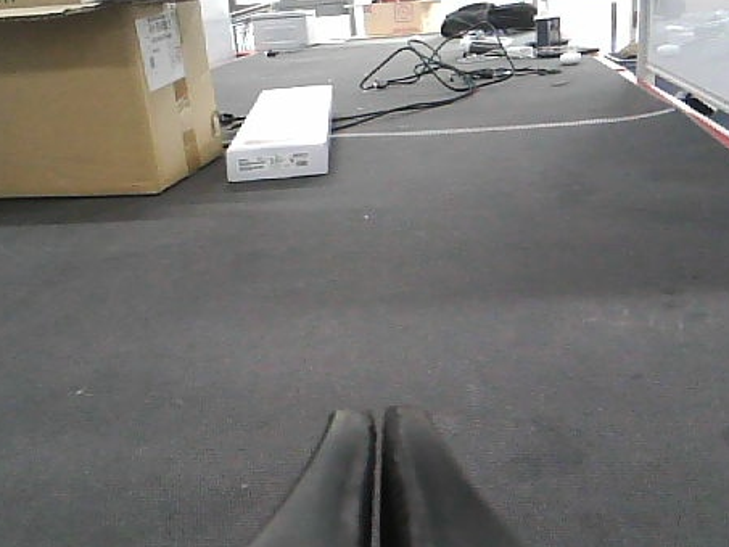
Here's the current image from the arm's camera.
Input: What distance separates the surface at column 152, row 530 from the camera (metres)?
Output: 0.414 metres
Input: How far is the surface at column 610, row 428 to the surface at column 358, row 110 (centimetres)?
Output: 123.7 centimetres
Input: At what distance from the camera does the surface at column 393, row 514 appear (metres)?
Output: 0.101 metres
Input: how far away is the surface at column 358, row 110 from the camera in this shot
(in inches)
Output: 63.5 inches
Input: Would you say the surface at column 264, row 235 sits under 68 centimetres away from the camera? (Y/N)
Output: N
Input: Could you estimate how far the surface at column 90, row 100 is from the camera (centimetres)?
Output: 103.3 centimetres
